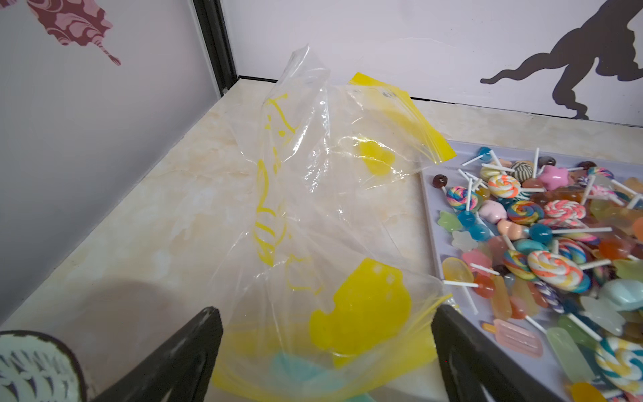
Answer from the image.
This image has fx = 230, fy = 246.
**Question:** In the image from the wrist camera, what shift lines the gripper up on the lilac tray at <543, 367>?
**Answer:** Right by 13.9 cm / down by 6.7 cm.

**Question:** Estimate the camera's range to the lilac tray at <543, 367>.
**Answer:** 14.1 cm.

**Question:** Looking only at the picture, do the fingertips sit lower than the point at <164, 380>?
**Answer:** No.

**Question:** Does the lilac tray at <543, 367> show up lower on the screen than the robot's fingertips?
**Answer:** Yes.

